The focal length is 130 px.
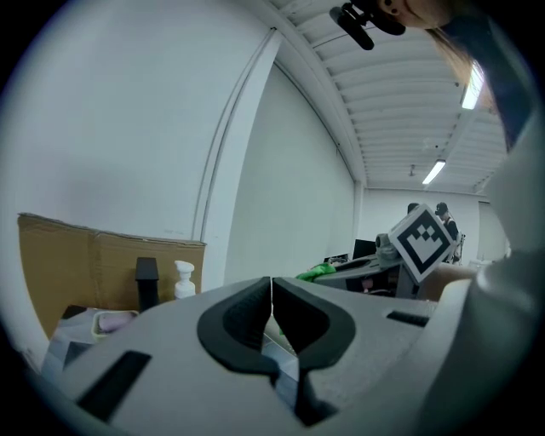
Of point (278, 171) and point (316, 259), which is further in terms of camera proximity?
point (316, 259)

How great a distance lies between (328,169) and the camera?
1700 mm

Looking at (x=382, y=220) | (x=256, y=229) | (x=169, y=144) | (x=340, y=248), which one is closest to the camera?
(x=169, y=144)

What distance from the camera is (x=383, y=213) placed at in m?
3.46

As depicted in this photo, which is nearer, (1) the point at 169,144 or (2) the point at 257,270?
(1) the point at 169,144

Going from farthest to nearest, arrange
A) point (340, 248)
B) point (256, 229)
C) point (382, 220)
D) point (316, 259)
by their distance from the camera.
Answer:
point (382, 220), point (340, 248), point (316, 259), point (256, 229)

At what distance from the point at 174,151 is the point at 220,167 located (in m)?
0.15

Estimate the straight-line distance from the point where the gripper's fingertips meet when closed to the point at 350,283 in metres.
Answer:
0.11

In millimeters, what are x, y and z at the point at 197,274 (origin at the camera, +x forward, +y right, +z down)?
(348, -234, 184)

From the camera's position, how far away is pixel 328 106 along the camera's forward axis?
51.40 inches

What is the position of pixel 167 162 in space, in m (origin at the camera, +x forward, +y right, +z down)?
(0.299, -0.307, -0.158)

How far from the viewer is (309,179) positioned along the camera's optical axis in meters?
1.29

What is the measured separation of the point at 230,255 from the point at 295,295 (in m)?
0.68

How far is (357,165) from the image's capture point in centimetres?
268.3

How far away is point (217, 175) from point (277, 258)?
31.02 inches

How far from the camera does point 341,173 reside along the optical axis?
2.22 meters

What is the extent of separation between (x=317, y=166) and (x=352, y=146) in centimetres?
151.7

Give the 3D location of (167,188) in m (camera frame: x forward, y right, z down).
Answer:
(0.309, -0.304, -0.079)

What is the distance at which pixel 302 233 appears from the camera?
4.115 feet

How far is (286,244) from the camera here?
3.505 feet

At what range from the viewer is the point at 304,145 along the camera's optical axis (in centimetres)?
119.5

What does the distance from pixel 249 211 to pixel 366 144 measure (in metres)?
3.06

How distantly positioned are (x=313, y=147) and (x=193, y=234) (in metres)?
1.49

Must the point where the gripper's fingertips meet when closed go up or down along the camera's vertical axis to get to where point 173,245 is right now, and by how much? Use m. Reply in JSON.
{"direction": "down", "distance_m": 0.030}

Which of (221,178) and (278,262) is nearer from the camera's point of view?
(221,178)

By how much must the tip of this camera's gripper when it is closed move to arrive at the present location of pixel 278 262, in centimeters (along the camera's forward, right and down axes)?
(90.2, 4.8, 33.1)

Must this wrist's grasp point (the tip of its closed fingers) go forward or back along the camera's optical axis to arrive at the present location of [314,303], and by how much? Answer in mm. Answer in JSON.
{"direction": "back", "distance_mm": 51}
